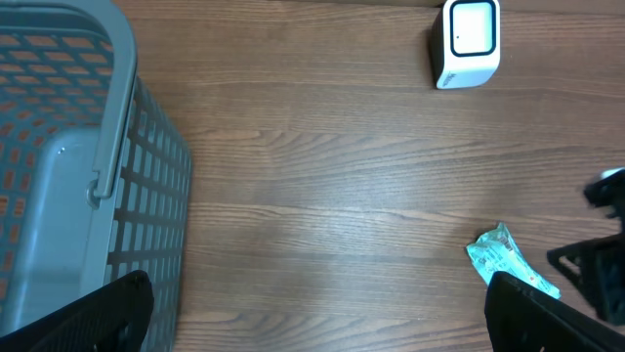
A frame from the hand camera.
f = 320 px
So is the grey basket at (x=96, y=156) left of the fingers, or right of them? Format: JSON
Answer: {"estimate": "left"}
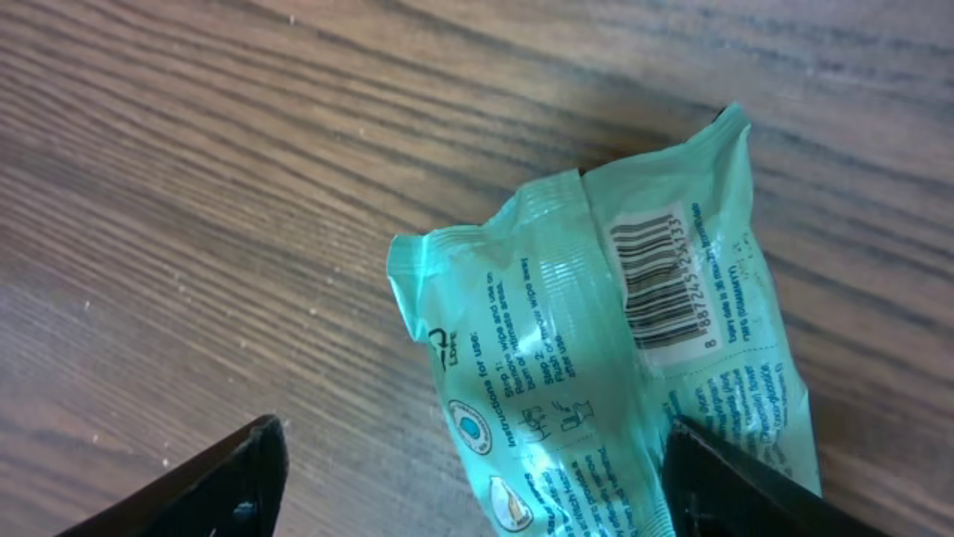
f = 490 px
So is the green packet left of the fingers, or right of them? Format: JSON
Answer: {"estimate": "right"}
